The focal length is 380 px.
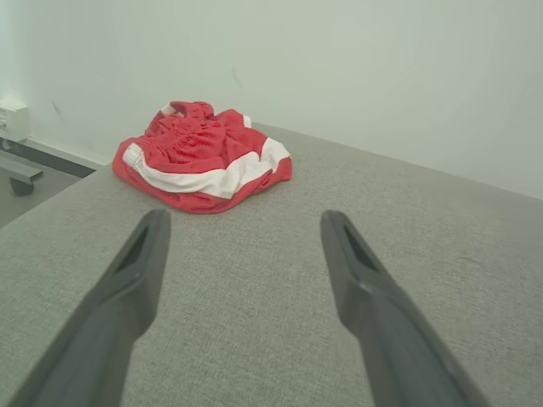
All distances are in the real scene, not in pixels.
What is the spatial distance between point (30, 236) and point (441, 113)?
658 mm

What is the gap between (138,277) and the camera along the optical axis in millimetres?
79

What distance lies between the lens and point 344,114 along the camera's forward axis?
0.72 metres

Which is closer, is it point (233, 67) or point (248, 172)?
point (248, 172)

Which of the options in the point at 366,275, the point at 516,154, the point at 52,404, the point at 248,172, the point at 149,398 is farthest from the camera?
the point at 516,154

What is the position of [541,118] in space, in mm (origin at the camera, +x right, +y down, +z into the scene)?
(442, -140, 648)

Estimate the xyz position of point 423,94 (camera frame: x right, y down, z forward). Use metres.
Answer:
(0.263, -0.190, 0.677)

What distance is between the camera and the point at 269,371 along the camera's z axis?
0.746 ft

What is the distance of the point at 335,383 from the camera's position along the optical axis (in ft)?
0.74

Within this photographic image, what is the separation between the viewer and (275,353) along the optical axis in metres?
0.24

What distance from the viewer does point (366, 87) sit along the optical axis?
696mm

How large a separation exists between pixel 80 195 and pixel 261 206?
7.02 inches

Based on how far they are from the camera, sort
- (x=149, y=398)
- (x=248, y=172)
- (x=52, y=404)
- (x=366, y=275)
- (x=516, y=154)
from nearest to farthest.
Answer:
(x=52, y=404) → (x=366, y=275) → (x=149, y=398) → (x=248, y=172) → (x=516, y=154)

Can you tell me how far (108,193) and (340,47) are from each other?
1.660 ft

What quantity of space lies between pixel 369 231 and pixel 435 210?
99 millimetres

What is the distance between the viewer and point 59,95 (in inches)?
34.53

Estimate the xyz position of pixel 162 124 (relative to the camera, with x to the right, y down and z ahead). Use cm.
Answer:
(-11.6, -8.5, 39.1)

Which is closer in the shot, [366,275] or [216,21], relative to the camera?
[366,275]

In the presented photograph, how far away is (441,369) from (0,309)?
0.27 metres

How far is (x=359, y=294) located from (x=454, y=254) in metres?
0.29

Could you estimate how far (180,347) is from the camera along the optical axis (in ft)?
0.75

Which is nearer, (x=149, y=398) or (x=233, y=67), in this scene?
(x=149, y=398)

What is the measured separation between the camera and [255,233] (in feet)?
1.06
